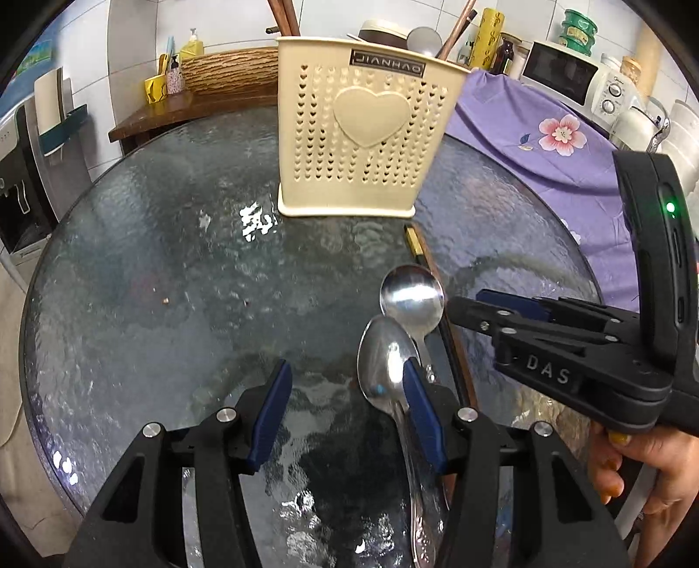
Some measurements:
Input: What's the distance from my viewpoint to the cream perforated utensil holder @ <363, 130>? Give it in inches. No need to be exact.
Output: about 7 in
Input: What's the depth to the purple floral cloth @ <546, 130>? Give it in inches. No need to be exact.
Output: about 21 in
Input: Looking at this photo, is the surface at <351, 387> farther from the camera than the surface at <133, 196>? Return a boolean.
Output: false
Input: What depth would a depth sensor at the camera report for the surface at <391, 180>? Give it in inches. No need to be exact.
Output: about 9 in
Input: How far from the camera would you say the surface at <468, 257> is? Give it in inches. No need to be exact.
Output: about 9 in
